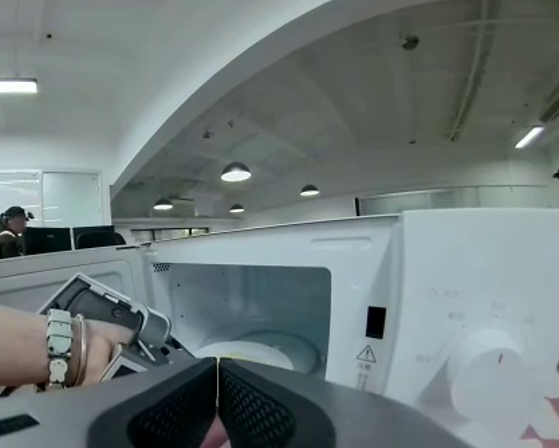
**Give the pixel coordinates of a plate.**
(259, 348)

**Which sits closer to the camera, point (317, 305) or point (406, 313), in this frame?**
Point (406, 313).

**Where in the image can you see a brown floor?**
I don't see any brown floor in this image.

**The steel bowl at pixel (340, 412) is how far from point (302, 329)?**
I can't answer that: there isn't a steel bowl in the photo.

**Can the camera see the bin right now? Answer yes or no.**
No.

